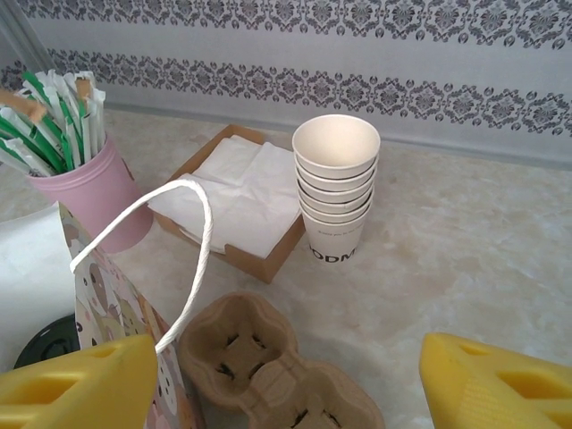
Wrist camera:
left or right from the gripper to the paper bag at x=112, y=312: left
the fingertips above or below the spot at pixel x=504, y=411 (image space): above
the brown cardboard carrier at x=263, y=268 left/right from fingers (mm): left 28
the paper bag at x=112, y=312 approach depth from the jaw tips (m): 0.10
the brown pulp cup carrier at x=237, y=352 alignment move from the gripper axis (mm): left 54; down 229
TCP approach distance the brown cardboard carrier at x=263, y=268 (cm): 30
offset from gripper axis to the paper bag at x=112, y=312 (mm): left 106; down 72
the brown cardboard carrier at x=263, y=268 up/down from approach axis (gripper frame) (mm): down 178
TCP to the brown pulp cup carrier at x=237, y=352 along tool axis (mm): 215
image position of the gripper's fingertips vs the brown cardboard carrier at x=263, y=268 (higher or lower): lower
